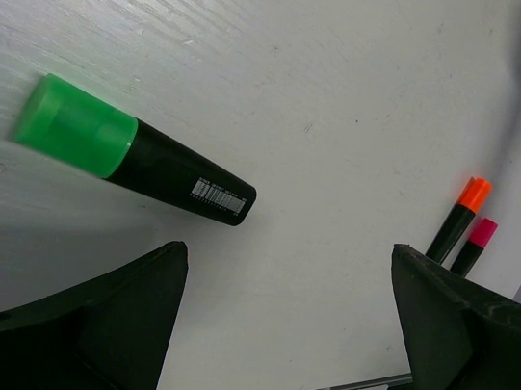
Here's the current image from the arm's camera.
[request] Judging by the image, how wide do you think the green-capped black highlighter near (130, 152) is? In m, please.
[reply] 0.026 m
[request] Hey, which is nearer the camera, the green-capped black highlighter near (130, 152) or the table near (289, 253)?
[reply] the green-capped black highlighter
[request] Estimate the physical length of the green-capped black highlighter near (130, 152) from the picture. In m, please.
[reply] 0.104 m
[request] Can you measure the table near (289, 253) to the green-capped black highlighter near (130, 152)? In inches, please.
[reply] 5.2 in
